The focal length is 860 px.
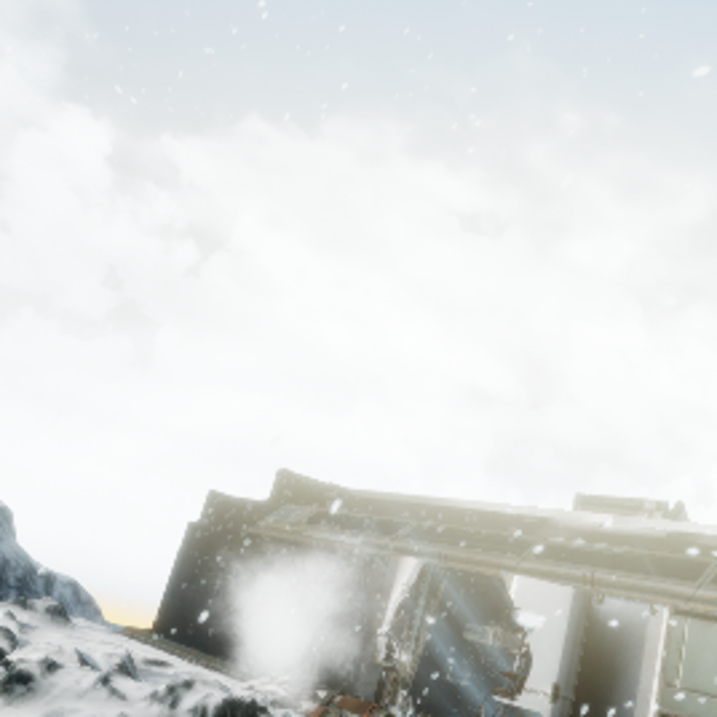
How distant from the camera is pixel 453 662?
25.8m

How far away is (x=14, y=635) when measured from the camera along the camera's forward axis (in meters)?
18.1

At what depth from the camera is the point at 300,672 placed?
17.4 meters

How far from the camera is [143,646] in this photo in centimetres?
2094

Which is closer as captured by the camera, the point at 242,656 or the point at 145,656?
the point at 145,656

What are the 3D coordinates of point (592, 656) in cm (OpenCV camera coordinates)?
(373, 466, 1297)

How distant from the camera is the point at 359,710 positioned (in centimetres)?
1525

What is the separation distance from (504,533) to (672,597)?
4.45 meters

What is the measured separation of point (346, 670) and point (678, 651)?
24.4ft

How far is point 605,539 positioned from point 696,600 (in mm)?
3925

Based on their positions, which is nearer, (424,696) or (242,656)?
(242,656)

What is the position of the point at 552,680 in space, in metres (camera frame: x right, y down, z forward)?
(3.10, 5.00, 13.01)

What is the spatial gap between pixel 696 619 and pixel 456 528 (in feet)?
21.4

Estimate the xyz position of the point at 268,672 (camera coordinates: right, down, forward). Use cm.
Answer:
(-146, 602, 1715)

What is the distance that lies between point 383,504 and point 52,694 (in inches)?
369

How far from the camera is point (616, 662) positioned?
12615mm

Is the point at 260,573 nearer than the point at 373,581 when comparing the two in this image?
No

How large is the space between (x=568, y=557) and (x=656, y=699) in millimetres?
8461

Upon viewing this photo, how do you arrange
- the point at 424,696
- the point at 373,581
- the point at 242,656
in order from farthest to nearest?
the point at 424,696 > the point at 242,656 > the point at 373,581

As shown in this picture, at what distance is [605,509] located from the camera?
20367 mm

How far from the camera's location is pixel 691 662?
1153 cm

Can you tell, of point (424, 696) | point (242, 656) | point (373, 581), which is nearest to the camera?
point (373, 581)

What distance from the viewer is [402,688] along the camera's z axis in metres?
15.0
